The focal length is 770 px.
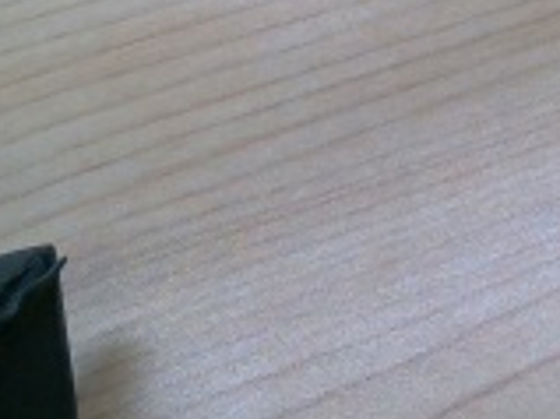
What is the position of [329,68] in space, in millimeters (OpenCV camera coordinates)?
(8, -22, 121)

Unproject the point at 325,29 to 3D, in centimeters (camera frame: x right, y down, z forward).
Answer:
(0.8, -2.9, 12.5)

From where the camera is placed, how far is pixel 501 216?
106mm

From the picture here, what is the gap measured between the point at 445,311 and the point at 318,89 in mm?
41

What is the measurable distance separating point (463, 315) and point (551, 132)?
0.107ft

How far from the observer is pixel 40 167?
0.387ft

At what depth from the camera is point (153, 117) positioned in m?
0.120

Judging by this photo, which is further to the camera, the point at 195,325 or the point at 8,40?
the point at 8,40

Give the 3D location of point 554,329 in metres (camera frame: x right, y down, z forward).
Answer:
(0.036, 0.016, 0.097)

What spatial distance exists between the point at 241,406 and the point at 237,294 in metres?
0.015

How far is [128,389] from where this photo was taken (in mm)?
100

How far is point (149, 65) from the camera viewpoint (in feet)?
0.410

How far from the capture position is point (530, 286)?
100mm

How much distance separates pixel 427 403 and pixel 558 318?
0.83 inches

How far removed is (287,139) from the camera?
116 mm

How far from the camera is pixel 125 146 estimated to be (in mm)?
118

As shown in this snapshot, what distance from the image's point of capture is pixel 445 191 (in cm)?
10.9

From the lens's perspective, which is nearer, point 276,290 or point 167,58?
point 276,290

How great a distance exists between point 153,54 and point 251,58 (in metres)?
0.016
